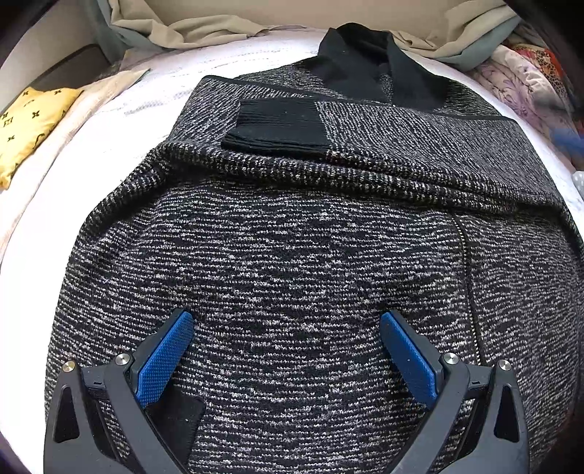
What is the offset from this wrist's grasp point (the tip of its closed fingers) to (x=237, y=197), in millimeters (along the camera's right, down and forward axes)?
(-31, -66, 5)

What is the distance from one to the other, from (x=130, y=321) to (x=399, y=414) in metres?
0.15

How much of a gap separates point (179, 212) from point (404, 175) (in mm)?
147

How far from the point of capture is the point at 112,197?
11.3 centimetres

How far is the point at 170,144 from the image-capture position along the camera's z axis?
0.13 meters

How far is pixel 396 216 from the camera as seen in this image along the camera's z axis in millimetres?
126

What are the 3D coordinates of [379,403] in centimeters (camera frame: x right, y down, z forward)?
(4.3, 7.3, 8.0)

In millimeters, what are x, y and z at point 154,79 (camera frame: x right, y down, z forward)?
(-287, -364, 320)

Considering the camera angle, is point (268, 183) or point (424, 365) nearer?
point (424, 365)

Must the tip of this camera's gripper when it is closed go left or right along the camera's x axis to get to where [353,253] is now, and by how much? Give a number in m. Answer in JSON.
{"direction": "right", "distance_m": 0.035}

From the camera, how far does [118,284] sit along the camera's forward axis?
10.5 centimetres

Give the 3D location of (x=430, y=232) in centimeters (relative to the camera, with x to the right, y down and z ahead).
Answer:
(9.0, -0.9, 12.1)

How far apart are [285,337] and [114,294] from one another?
10.2cm

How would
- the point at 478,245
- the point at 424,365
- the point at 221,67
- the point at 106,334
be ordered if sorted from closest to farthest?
the point at 424,365 < the point at 106,334 < the point at 478,245 < the point at 221,67

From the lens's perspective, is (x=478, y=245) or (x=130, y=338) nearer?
(x=130, y=338)

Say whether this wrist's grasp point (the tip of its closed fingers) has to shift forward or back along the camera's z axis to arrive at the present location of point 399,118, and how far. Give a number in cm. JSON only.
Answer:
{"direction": "forward", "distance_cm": 4.5}

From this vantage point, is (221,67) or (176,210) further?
(221,67)

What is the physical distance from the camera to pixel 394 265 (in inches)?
4.40

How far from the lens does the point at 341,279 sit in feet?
0.36

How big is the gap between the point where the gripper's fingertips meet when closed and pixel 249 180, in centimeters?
8.3

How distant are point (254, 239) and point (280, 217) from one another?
0.065 ft

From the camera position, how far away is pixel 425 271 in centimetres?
11.0

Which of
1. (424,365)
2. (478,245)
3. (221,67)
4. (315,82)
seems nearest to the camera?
(424,365)

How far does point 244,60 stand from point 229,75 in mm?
79

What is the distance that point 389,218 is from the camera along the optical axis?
12.5cm

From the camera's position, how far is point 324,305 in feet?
0.34

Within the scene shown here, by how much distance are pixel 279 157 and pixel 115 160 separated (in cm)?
20.6
